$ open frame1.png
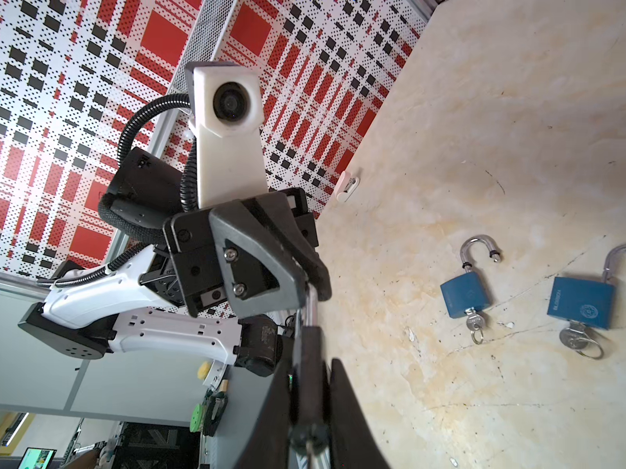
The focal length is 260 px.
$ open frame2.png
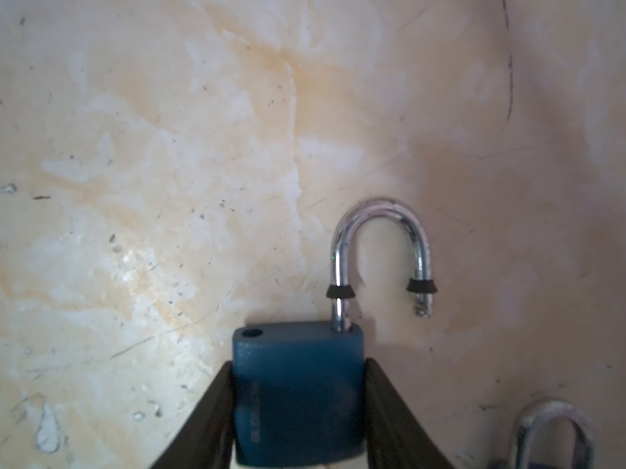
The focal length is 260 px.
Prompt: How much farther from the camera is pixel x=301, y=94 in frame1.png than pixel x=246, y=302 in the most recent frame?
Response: 55.7 cm

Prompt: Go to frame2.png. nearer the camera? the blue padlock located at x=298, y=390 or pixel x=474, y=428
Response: the blue padlock located at x=298, y=390

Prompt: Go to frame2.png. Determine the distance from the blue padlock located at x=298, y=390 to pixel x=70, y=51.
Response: roughly 13.6 cm

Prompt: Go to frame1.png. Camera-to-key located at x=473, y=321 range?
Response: roughly 30.1 cm

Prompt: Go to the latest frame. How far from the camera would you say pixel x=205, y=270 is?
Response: roughly 9.6 cm

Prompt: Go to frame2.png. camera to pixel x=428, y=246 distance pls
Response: roughly 10.4 cm

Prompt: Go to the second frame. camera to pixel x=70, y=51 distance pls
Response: roughly 8.8 cm

